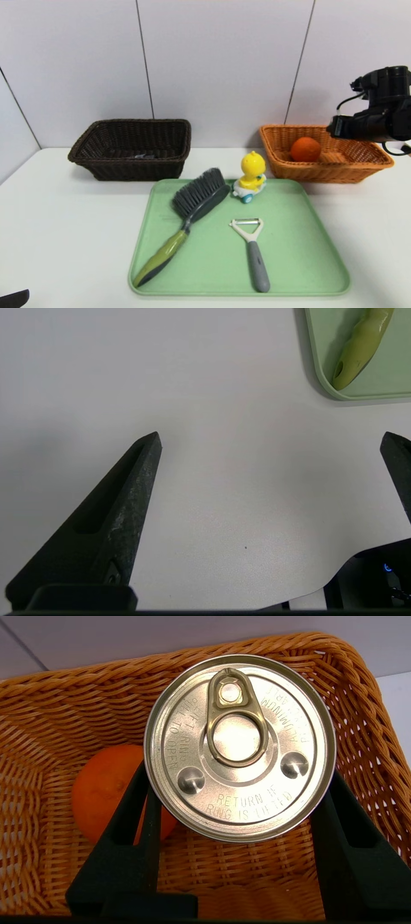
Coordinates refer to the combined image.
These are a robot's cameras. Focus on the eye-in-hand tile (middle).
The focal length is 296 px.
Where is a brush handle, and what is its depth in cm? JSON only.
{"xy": [362, 341], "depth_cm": 27.4}
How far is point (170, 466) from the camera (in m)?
0.237
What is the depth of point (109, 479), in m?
0.093
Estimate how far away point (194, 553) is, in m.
0.233
